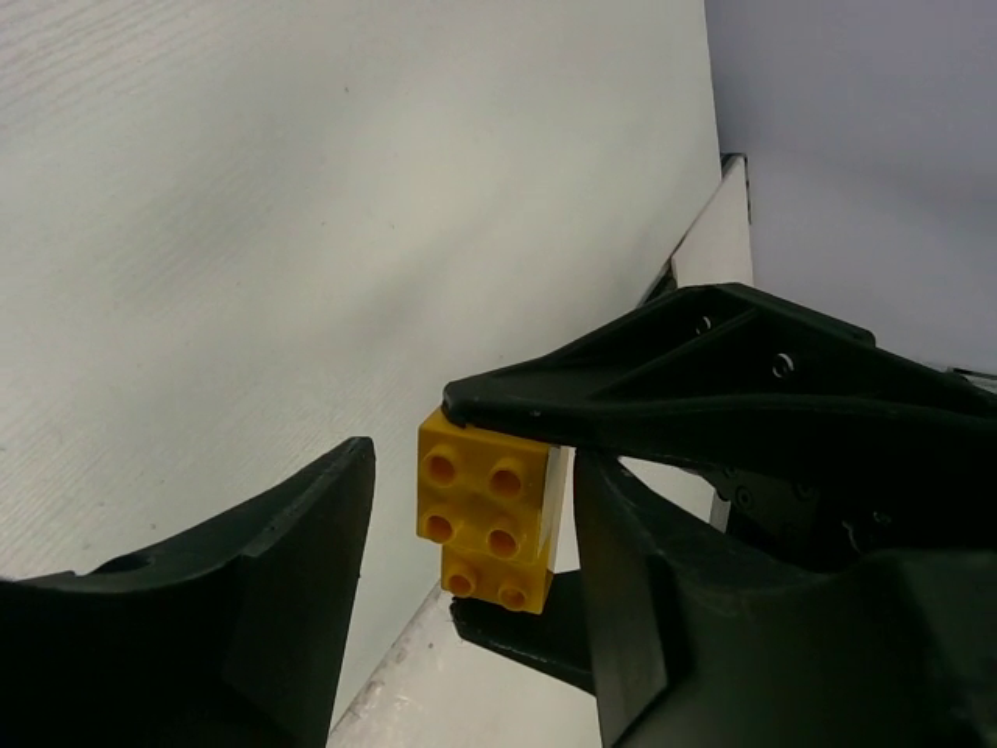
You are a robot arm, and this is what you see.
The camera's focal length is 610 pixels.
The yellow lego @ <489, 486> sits 11 millimetres from the gripper's fingertips.
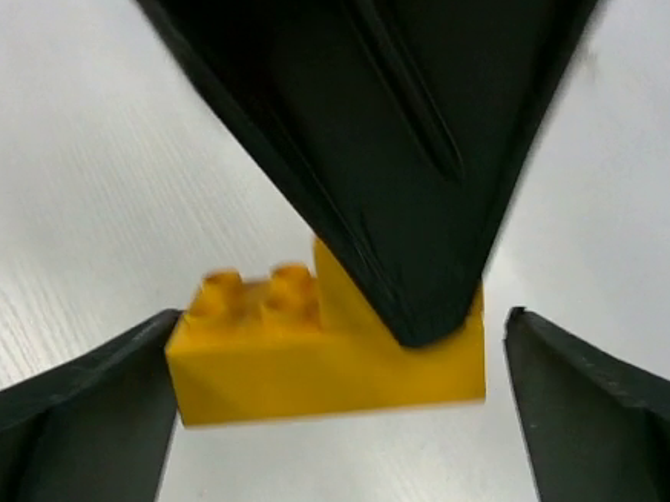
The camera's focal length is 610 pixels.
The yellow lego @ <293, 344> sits 31 millimetres from the gripper's fingertips.
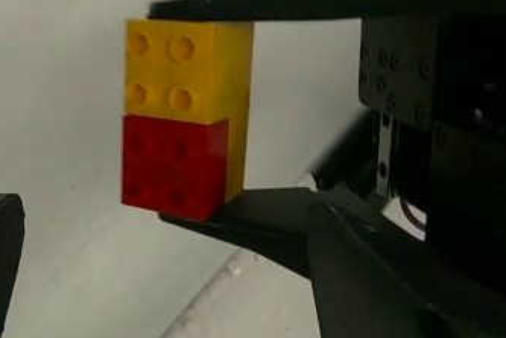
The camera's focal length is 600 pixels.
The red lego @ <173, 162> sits 46 millimetres from the gripper's fingertips.
